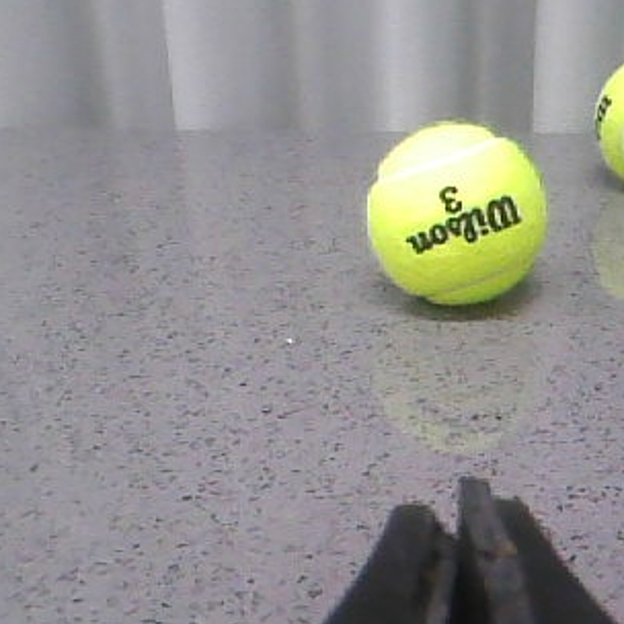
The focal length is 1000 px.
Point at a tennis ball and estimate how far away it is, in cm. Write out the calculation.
Position in the image: (458, 202)
Edges: (456, 124), (456, 304)
Size in pixels = 304 - 124 = 180 px
Real size ≈ 6.7 cm
Depth = focal length * real size / size in pixels = 1000 * 6.7 / 180 = 37.2 cm
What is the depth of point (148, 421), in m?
0.31
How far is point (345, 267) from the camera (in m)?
0.43
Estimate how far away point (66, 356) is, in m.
0.36
